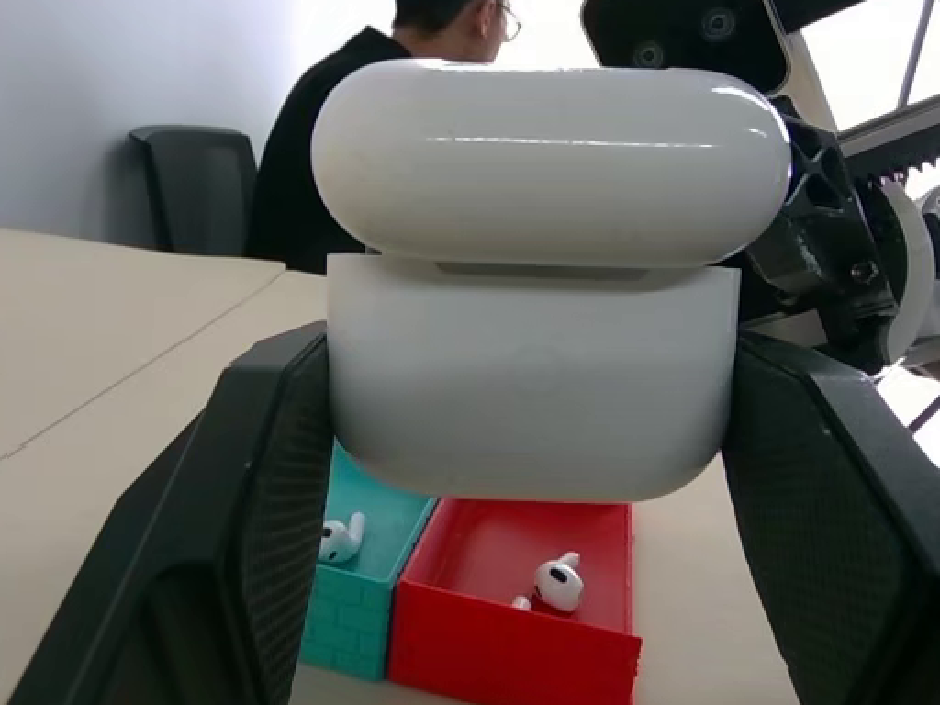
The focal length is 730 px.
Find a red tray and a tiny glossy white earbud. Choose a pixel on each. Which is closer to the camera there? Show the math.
Red tray: pixel (516, 671), depth ≈ 23.8 cm
Tiny glossy white earbud: pixel (557, 579), depth ≈ 29.2 cm
Comparison: 23.8 < 29.2
Closer: red tray
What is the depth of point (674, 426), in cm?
8.5
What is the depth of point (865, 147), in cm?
15.8
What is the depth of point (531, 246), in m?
0.080
